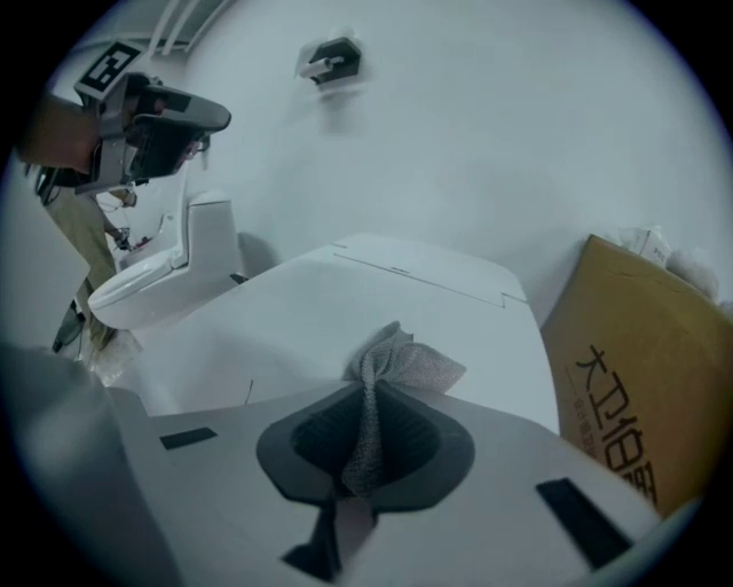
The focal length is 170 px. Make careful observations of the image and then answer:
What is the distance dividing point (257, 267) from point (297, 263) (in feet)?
2.923

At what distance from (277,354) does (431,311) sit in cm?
17.2

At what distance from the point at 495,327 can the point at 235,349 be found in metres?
0.283

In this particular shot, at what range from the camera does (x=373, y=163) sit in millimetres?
460

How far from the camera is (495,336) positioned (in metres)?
0.169

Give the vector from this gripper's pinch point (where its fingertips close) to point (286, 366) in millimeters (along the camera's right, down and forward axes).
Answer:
(-62, 7, 24)

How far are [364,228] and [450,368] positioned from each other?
53.6 centimetres

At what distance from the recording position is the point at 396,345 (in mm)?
128

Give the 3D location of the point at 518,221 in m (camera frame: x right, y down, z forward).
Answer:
(0.404, -0.196, 0.365)

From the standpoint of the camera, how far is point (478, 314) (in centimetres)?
20.0

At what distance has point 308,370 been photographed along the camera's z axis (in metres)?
0.130

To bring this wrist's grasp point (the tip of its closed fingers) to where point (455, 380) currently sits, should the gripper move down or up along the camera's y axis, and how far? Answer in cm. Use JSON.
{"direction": "down", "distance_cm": 2.1}

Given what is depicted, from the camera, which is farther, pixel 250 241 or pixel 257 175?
pixel 250 241

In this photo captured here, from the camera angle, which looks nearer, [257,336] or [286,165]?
[257,336]

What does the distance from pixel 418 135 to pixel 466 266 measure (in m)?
0.391

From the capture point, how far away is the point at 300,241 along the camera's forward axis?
721mm

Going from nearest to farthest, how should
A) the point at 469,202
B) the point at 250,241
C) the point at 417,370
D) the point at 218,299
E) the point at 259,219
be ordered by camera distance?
the point at 417,370, the point at 218,299, the point at 469,202, the point at 259,219, the point at 250,241

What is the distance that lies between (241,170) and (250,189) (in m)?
0.143

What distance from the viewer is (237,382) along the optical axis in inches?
4.34

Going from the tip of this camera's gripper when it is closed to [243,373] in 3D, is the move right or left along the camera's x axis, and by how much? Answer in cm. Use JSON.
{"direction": "left", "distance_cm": 9.7}

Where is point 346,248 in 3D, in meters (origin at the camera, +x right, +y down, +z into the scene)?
(-0.049, -0.098, 0.363)

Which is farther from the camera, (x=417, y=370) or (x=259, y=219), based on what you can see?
(x=259, y=219)

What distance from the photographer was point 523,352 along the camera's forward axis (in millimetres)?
148

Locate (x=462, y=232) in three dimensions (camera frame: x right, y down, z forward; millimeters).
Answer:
(268, -178, 450)

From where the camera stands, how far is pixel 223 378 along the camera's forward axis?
10.9cm

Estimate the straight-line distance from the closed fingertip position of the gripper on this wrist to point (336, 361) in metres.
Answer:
0.039

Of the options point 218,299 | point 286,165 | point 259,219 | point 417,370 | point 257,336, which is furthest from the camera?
point 259,219
